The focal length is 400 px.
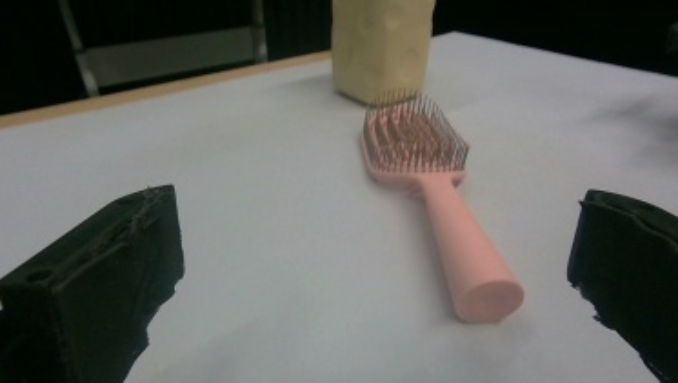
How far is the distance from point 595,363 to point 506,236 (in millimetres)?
85

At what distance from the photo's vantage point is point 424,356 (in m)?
0.172

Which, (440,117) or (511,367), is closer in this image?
(511,367)

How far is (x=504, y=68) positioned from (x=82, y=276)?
568 mm

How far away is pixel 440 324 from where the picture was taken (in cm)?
18.6

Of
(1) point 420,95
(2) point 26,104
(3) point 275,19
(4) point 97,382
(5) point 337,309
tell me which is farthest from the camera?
(3) point 275,19

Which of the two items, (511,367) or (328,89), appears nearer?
(511,367)

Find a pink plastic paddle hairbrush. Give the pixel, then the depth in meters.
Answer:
(429, 191), 0.239 meters

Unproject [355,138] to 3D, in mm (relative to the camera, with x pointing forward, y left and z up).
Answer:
(349, -14, 47)

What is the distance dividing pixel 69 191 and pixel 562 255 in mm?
321

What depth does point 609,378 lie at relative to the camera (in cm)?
16.5

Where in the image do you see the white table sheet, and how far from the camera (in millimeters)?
(253, 195), 272 millimeters

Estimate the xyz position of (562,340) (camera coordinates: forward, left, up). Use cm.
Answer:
(18.0, -10.2, -6.8)

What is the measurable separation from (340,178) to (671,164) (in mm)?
273

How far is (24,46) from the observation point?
136.6cm

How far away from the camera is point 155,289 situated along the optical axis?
7.9 cm

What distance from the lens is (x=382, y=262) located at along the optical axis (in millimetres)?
219

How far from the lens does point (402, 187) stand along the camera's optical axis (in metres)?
0.282

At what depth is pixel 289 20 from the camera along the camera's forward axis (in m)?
1.866
